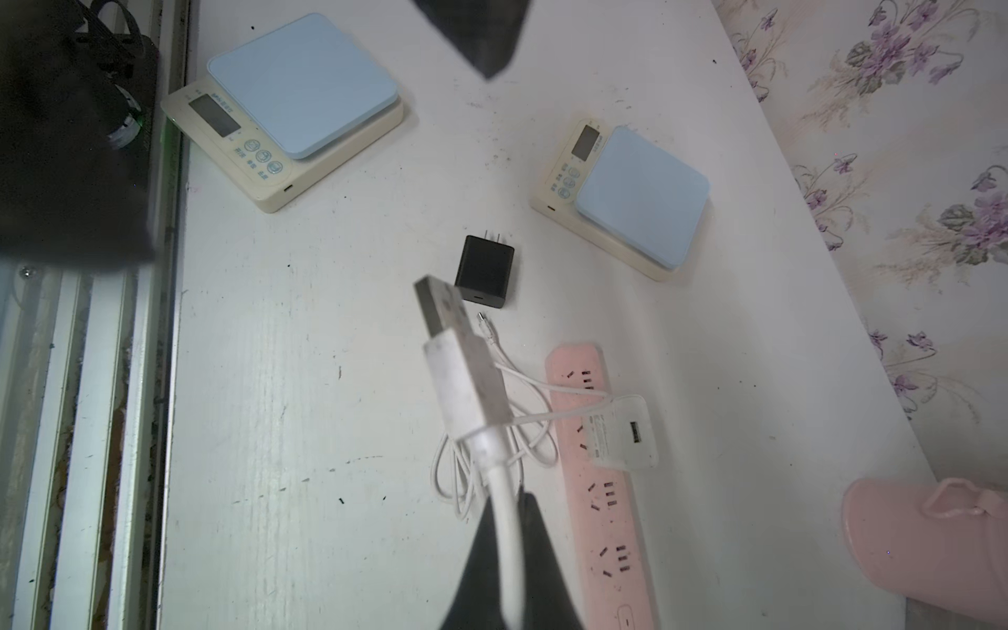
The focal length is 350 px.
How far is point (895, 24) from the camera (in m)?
0.392
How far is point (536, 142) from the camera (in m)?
0.409
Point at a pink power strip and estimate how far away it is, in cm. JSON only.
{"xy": [594, 490], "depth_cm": 27.8}
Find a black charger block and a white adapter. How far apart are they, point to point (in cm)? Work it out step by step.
Black charger block: at (484, 271), depth ≈ 31.7 cm
White adapter: at (627, 433), depth ≈ 23.8 cm
Offset in the image plane ≈ 15.0 cm
Depth offset = 31.7 - 23.8 = 7.9 cm
Straight-line distance = √(offset in the image plane² + depth offset²) = √(15.0² + 7.9²) = 17.0 cm
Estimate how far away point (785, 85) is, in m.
0.503
